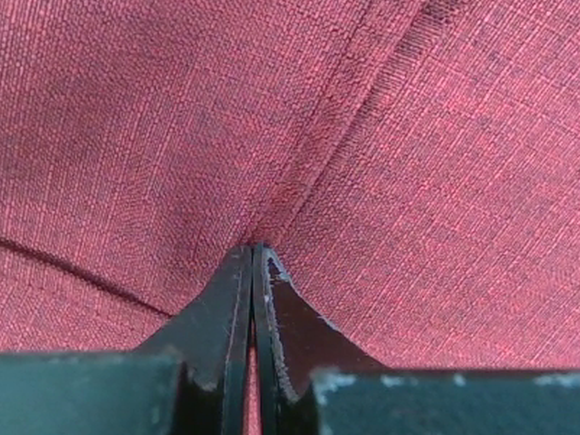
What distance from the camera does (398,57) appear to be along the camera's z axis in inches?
5.07

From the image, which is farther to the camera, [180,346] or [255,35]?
[255,35]

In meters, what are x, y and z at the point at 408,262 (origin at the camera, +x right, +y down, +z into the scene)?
(0.031, 0.012, 0.153)

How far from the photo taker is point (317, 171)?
13.9 centimetres

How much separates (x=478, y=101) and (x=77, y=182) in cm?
9.8

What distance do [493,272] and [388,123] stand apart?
0.053 metres

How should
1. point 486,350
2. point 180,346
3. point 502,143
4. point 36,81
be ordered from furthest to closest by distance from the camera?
point 486,350
point 502,143
point 36,81
point 180,346

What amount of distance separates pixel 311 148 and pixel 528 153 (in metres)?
0.053

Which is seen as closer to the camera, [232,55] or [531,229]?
[232,55]

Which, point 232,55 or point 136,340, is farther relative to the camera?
point 136,340

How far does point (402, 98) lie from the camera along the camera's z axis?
5.22 inches

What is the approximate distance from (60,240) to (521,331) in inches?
5.04

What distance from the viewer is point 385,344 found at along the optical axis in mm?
165

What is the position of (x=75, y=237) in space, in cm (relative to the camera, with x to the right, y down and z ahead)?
(-5.5, 0.5, 14.2)

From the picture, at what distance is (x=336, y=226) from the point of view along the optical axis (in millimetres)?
147

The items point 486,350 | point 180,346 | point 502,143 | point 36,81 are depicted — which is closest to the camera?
point 180,346

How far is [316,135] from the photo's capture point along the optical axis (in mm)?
135

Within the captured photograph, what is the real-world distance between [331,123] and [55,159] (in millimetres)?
66

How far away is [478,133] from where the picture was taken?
0.454 ft

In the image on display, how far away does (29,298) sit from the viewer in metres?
0.146

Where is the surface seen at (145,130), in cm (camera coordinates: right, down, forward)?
(-3.4, -2.1, 13.3)

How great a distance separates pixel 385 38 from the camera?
0.126m
